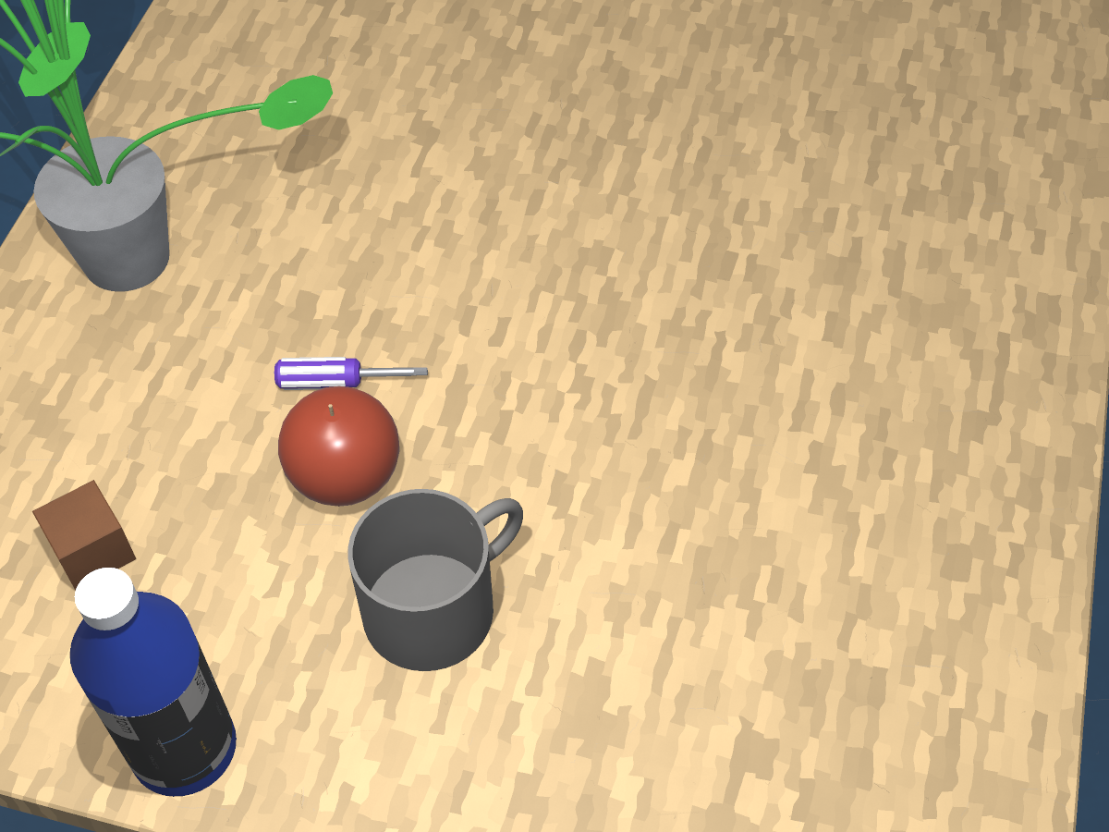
Along the camera's viewing axis, the mug located at x=424, y=570 is 103cm out.
The depth at the block located at x=84, y=532 is 100cm.
The range from the camera to the bottle located at x=151, y=685 is 83cm.
The distance between the lens and the screwdriver located at x=330, y=373 is 110cm.
The camera's distance to the spot at x=338, y=453 comes out to 101cm.
The depth of the spot at x=127, y=108 is 128cm.
The distance from the camera to the spot at x=1102, y=767 is 162cm.
Measured from the camera, the spot at x=403, y=649 is 97cm away.
